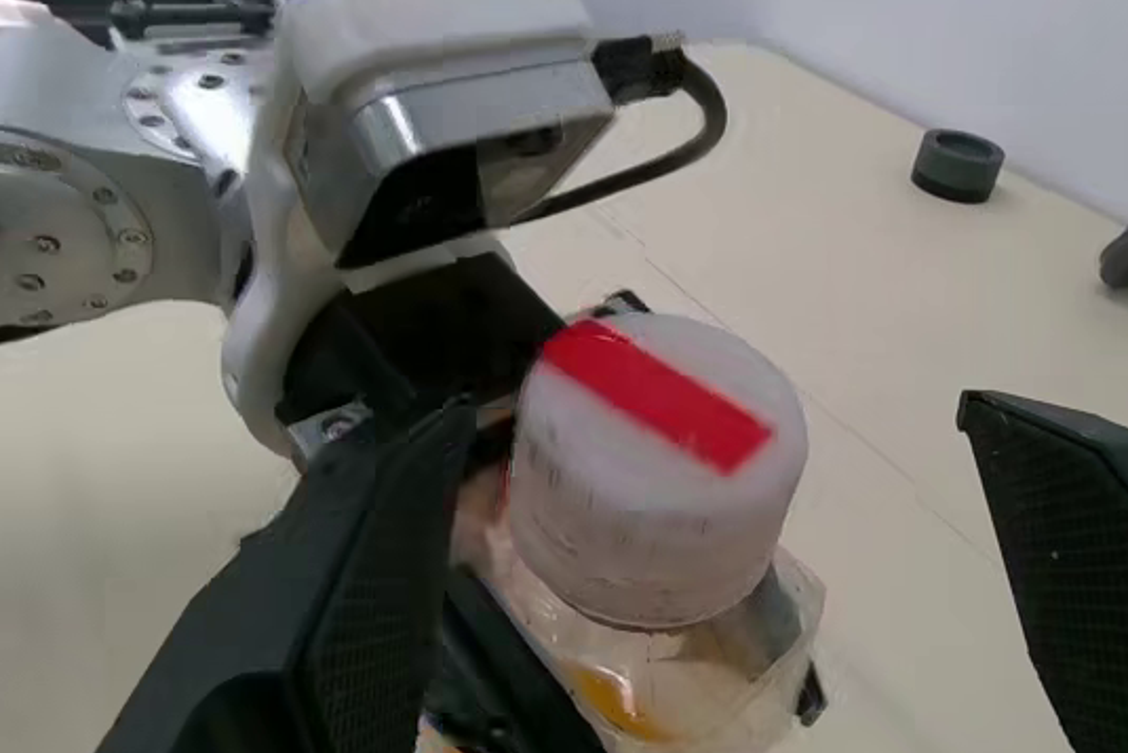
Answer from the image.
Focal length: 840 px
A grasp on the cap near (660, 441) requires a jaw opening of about 3 centimeters.
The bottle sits 10 centimeters from the camera.
